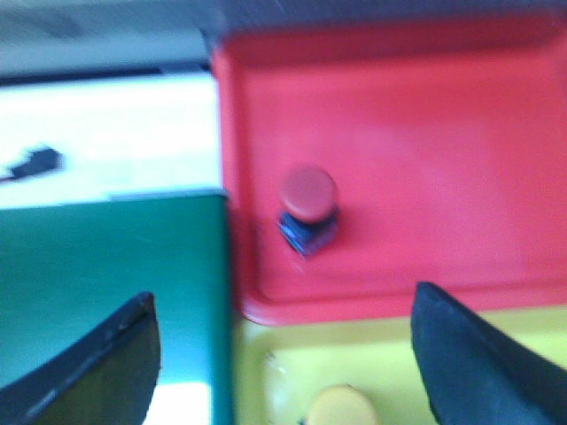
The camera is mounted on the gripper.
### At what distance from the camera does pixel (409,144) appear?
About 37.9cm

### Quick one: depth of pixel (133,94)?
About 40.9cm

### How far back from pixel (425,316) is pixel (474,123) along the optical axis?
About 28.1cm

### distance camera pixel (36,152)
About 37.2cm

### From where this photo was taken, how far away is pixel (158,45)?
About 38.2cm

